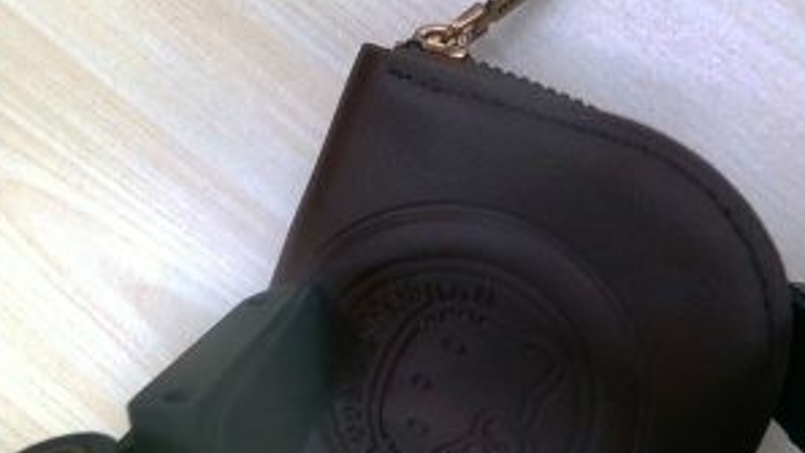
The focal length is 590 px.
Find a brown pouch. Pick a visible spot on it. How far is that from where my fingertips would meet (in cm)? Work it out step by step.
Where the fingertips would meet: pixel (538, 321), depth ~ 11.2 cm
Brown pouch: pixel (538, 256), depth ~ 9.1 cm
Ahead = object depth - fingertip depth = 9.1 - 11.2 = -2.1 cm
Right of the fingertips ~ -0.2 cm
Down from the fingertips ~ -1.2 cm
Straight-line distance = sqrt(ahead**2 + right**2 + down**2) = sqrt((-2.1)**2 + (-0.2)**2 + (-1.2)**2) = 2.4 cm
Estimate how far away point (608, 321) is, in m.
0.09
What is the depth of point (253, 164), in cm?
12.3
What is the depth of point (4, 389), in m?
0.15
